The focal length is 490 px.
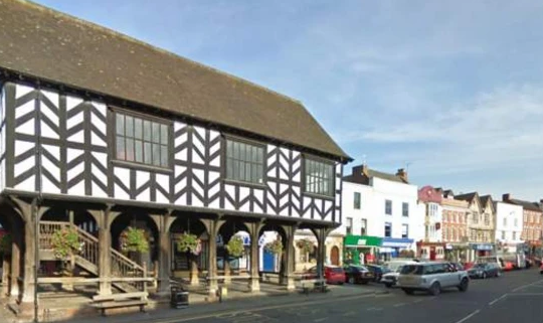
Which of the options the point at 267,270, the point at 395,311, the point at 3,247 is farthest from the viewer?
the point at 267,270

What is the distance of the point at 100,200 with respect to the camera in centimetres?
1834

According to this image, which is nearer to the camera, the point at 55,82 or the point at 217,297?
the point at 55,82

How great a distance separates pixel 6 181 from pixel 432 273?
21.8 metres

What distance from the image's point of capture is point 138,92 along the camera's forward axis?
790 inches

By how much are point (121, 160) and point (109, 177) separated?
866 millimetres

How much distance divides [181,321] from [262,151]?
34.2ft

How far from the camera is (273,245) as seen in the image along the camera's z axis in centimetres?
2773

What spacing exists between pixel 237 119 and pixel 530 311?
15.1m

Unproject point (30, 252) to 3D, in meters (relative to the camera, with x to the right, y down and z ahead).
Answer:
(-8.22, 3.10, 17.00)

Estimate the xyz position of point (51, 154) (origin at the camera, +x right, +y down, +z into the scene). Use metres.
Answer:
(-7.65, -0.24, 17.39)

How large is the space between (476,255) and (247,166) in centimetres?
6005

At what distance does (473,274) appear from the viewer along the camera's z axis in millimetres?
44657

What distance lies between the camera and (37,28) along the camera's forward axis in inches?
768

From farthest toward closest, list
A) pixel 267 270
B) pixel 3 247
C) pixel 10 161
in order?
pixel 267 270 > pixel 3 247 > pixel 10 161

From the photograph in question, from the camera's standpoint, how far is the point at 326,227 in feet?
95.3

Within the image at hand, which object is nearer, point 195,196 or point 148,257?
point 195,196

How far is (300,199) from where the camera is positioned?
26.9 m

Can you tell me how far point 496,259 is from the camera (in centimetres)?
5346

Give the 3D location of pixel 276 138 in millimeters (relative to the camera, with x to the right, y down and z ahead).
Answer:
(236, -1169, 24996)

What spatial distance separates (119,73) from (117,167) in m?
4.05

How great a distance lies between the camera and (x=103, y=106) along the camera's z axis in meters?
18.9
